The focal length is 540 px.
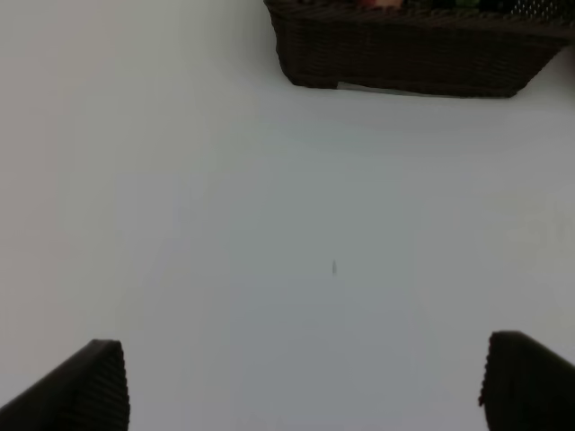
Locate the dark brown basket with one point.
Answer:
[413,54]

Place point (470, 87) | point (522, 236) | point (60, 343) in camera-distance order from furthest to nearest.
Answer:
point (470, 87), point (522, 236), point (60, 343)

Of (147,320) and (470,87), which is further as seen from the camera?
(470,87)

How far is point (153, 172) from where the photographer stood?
454 mm

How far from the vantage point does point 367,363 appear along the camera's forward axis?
37.9cm

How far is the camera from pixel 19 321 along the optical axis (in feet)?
1.237

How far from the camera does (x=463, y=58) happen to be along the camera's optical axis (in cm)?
48.4

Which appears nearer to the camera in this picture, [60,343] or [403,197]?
[60,343]

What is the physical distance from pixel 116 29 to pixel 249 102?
6.33 inches

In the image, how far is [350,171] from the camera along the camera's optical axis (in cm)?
47.1

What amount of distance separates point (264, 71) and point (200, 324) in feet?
0.859

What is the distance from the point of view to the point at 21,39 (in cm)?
52.7

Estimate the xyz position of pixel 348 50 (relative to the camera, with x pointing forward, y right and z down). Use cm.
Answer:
(47.9, 5.4, -14.2)

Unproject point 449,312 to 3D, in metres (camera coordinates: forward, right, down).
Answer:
(0.405, 0.120, 0.073)

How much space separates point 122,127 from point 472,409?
353 mm

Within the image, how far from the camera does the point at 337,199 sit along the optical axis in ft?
1.488

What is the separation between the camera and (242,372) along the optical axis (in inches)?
14.54

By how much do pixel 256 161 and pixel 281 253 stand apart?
0.092 metres
